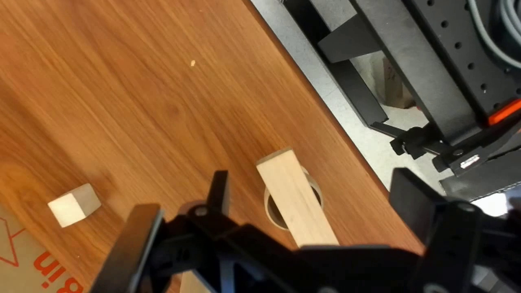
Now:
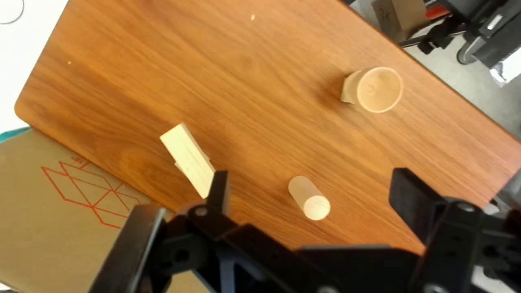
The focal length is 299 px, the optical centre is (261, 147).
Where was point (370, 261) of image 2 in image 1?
on the gripper
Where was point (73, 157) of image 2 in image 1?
out of view
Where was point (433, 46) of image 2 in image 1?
[404, 150]
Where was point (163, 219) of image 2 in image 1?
on the gripper
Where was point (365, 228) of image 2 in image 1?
out of view
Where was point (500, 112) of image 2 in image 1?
hidden
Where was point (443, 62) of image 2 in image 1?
hidden
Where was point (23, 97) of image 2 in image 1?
out of view
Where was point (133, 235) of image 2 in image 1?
on the gripper
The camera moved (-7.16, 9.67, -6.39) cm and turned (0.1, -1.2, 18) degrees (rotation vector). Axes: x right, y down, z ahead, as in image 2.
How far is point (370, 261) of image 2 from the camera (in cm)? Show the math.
Same point in image 1: it moves with the camera, so can't triangulate
Estimated depth ≈ 9.2 cm
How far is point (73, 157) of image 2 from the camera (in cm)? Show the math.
Same point in image 1: out of view, so can't triangulate
Estimated depth ≈ 39.1 cm
